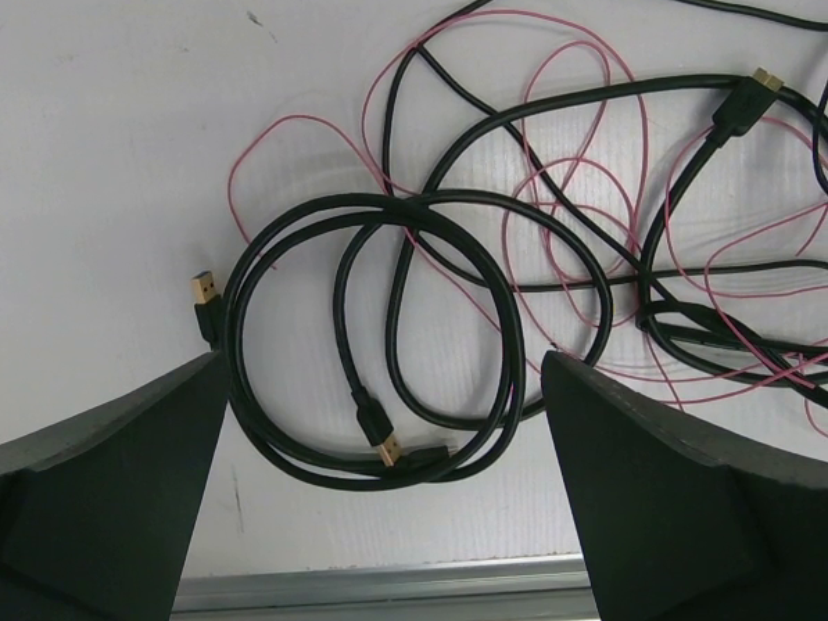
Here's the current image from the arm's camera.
Would moving the gripper 9 centimetres in its pointing direction leave it still before the black USB plug at pixel (751, 99)? Answer yes or no. Yes.
left shift needed to align gripper with the black USB plug at pixel (751, 99)? Answer yes or no. No.
